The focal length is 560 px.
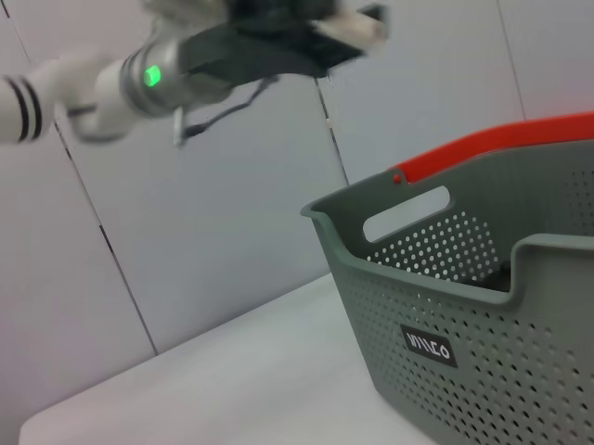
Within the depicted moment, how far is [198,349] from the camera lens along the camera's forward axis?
2.669ft

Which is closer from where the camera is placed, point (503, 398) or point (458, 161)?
point (503, 398)

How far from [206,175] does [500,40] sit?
45.9cm

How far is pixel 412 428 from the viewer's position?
18.91 inches

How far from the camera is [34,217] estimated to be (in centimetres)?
79.2

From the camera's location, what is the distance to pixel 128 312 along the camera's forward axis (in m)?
0.845

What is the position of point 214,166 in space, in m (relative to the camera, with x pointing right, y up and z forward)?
(-0.135, 0.088, 0.863)

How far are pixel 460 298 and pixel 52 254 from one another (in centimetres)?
65.3

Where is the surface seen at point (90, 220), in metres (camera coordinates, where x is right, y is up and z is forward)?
(-0.306, 0.005, 0.815)

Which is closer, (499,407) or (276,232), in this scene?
(499,407)

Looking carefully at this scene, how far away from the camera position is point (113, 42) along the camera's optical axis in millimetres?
799

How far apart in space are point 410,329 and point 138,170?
21.67 inches

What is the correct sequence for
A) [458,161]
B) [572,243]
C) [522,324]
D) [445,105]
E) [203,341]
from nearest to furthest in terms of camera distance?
[572,243] < [522,324] < [458,161] < [445,105] < [203,341]

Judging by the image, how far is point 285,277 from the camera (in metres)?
0.920

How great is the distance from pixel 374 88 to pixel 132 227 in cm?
40.9

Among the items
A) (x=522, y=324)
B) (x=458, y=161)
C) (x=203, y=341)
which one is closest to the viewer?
(x=522, y=324)

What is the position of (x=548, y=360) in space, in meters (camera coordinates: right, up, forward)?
(0.128, -0.072, 0.297)

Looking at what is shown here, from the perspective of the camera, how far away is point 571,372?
0.939 feet

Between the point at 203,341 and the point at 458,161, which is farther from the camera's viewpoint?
the point at 203,341

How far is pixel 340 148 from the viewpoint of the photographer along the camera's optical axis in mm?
925

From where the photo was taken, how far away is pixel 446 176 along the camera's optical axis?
59.7cm

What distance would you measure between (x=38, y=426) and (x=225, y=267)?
332 millimetres

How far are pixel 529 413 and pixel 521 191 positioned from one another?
31.9 centimetres
